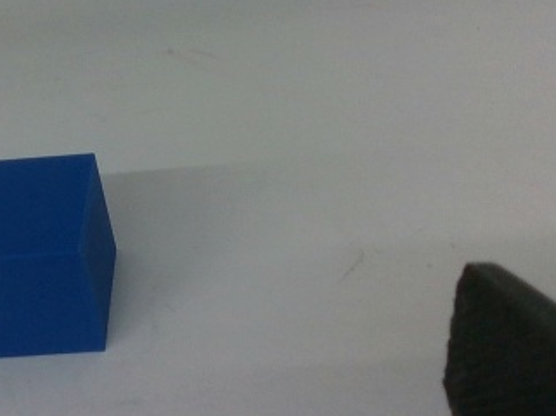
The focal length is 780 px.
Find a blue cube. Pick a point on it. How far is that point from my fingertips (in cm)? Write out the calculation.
Where the fingertips would meet: pixel (211, 321), depth ≈ 11.9 cm
Blue cube: pixel (26, 233), depth ≈ 25.6 cm
Forward = object depth - fingertip depth = 25.6 - 11.9 = 13.7 cm
Right of the fingertips ≈ -5.2 cm
Down from the fingertips ≈ 0.8 cm
Straight-line distance = √(forward² + right² + down²) = √(13.7² + (-5.2)² + 0.8²) = 14.7 cm
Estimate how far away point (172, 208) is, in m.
0.33
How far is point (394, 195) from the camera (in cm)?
32.4
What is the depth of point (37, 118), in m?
0.40
